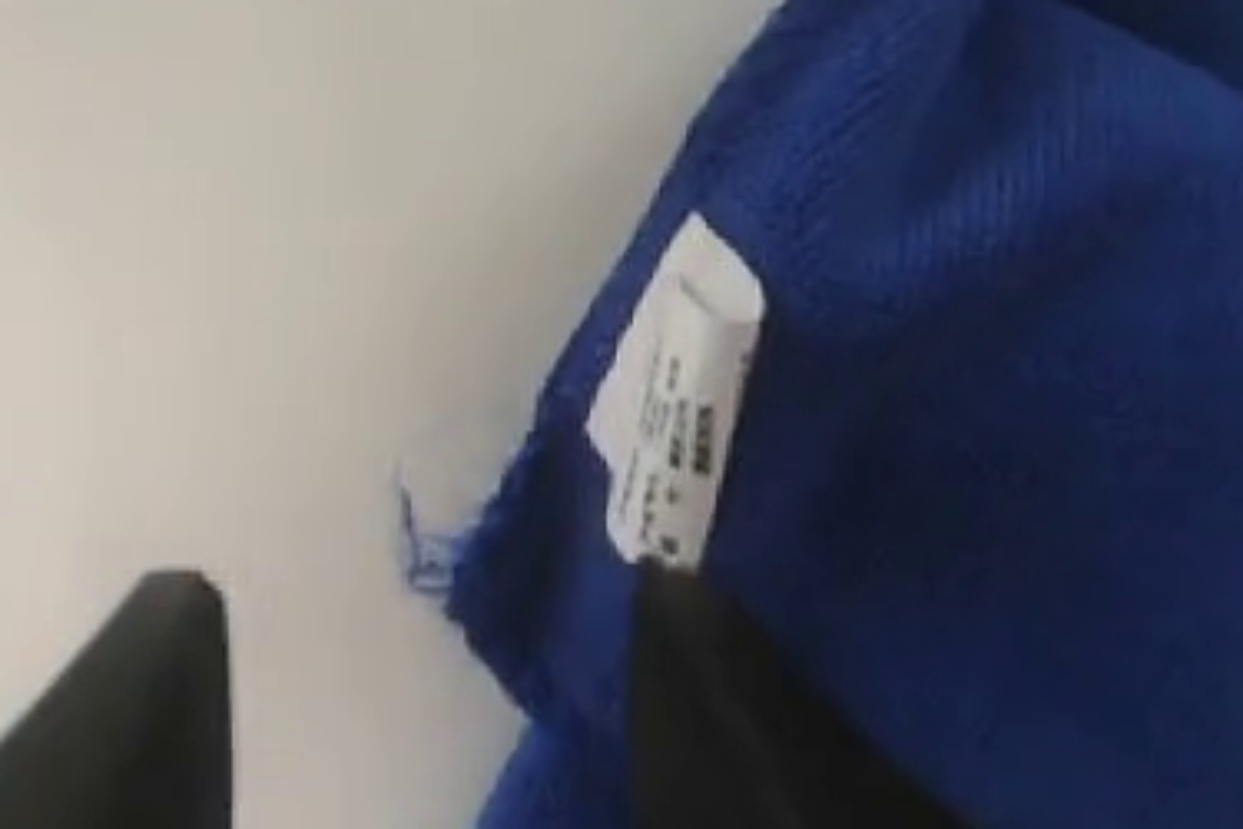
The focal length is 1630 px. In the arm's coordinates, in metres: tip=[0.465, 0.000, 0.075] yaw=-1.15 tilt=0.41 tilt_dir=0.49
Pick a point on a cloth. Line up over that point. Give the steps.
Cloth: pixel (1085, 174)
Spot straight below the gripper: (436, 565)
Gap right in the picture ≈ 0.062 m
Gap up in the picture ≈ 0.041 m
Picture right, in the arm's axes = (cos(yaw), sin(yaw)) = (cos(-1.15), sin(-1.15)) = (0.408, -0.913)
Picture up, in the arm's axes = (-sin(yaw), cos(yaw)) = (0.913, 0.408)
Move = gap right × picture right + gap up × picture up = 0.062 × (0.408, -0.913) + 0.041 × (0.913, 0.408) = (0.063, -0.040) m
Target = tip + move = (0.465, 0.000) + (0.063, -0.040) = (0.528, -0.040) m
Distance to move = √(0.063² + (-0.040)²) = 0.075 m
Already lined up (within 0.02 m)? 0.075 ≥ 0.02, so no
